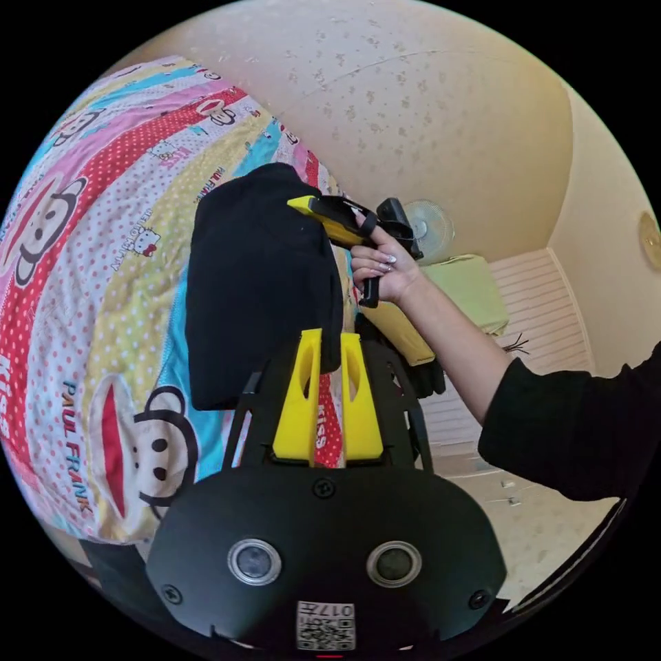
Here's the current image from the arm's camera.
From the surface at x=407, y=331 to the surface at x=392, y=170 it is 1298 mm.
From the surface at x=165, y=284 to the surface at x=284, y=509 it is 392 mm.
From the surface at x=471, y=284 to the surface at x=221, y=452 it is 2627 mm.
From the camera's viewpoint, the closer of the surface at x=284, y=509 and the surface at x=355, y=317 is the surface at x=284, y=509.
